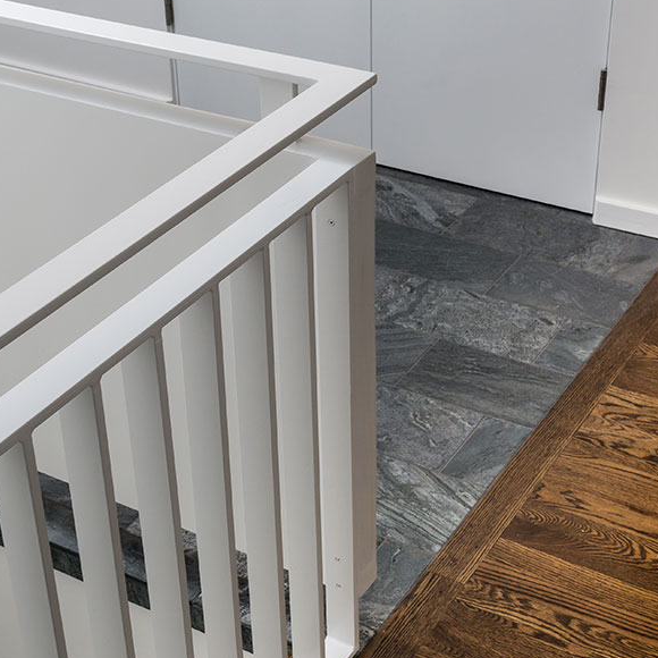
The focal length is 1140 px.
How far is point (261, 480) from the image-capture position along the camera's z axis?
1.25 metres

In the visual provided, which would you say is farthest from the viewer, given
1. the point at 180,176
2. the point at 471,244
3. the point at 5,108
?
the point at 471,244

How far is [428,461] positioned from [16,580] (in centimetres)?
115

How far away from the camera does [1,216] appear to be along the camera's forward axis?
5.52 feet

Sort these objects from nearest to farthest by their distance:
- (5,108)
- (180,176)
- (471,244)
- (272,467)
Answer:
(180,176)
(272,467)
(5,108)
(471,244)

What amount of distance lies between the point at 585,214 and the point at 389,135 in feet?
1.79

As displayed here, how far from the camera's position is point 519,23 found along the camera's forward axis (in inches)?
103

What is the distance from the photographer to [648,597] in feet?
5.58

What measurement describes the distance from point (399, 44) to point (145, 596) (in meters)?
1.63

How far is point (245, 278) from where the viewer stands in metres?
1.14

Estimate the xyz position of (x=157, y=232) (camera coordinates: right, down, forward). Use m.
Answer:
(-0.14, -0.08, 0.94)

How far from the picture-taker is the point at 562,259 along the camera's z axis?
2.55 m

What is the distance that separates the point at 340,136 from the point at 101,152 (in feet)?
5.29

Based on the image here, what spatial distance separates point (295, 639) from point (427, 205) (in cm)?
153

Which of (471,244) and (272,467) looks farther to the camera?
(471,244)

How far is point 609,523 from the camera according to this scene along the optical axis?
1.84m

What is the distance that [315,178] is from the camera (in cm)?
119

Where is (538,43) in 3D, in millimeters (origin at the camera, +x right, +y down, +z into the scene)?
(477, -650, 2607)

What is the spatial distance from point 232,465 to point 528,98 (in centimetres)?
145

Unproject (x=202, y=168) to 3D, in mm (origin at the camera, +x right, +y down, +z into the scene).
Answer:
(-114, -145, 1031)

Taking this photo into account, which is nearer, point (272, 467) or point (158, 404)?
point (158, 404)

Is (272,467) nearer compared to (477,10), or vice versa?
(272,467)

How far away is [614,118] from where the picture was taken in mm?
2575
